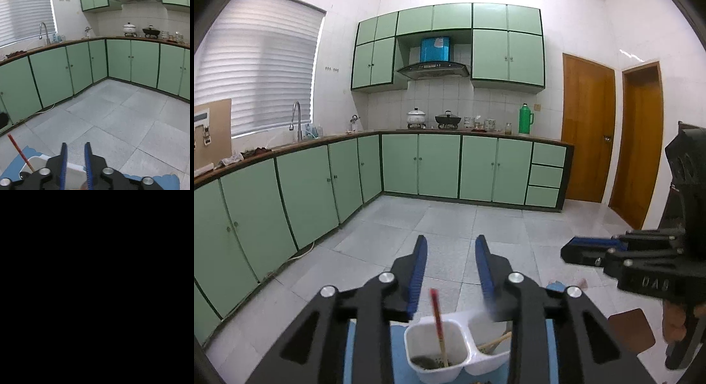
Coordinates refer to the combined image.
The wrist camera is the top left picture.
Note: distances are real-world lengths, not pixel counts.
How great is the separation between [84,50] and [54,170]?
1.898 m

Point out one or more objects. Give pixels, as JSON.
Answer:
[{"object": "slatted window blind", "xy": [7, 3]}]

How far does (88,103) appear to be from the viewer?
5.620 ft

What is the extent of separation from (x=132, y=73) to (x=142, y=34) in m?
0.851

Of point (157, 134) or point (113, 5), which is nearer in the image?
point (157, 134)

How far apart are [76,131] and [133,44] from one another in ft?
4.998

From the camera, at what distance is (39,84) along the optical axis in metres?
1.430

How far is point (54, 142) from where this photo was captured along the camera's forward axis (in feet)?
3.662

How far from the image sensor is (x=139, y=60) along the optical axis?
1.927m

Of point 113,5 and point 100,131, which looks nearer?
point 100,131

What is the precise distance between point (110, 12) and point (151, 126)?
234.8cm

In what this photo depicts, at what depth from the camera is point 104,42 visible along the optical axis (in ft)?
7.122

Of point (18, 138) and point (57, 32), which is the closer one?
point (18, 138)

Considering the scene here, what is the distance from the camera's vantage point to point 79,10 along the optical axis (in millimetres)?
2236

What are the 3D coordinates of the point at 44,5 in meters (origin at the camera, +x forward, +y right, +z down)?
(1.673, -0.745, -1.514)

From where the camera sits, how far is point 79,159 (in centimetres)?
94.8

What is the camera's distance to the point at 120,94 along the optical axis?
1.899m

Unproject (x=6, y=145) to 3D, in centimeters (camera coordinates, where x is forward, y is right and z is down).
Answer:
(104.4, -91.0, 50.5)
